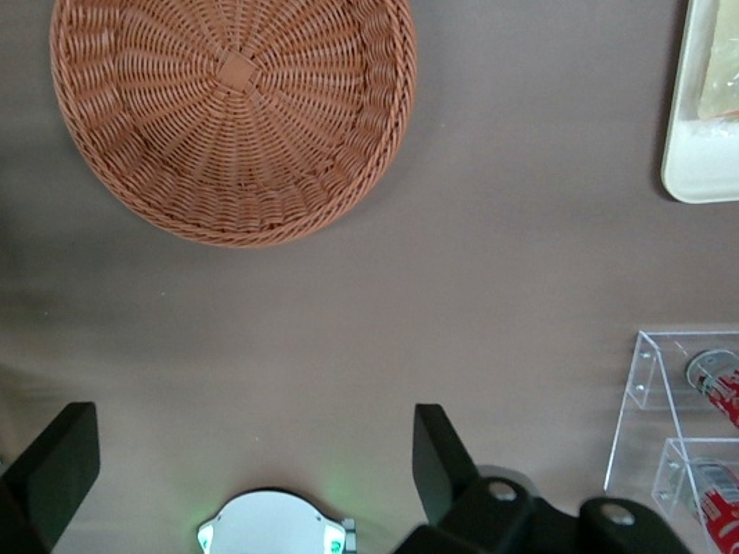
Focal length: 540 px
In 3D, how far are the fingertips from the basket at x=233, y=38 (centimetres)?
36.5 centimeters
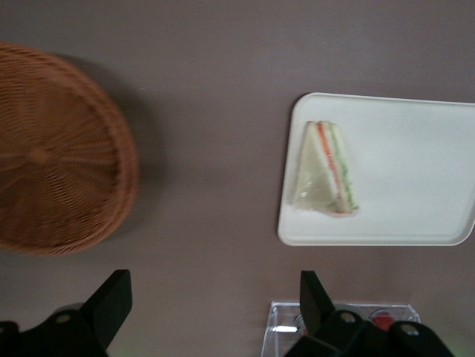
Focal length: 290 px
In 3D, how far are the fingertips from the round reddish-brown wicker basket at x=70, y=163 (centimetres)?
36.4 centimeters
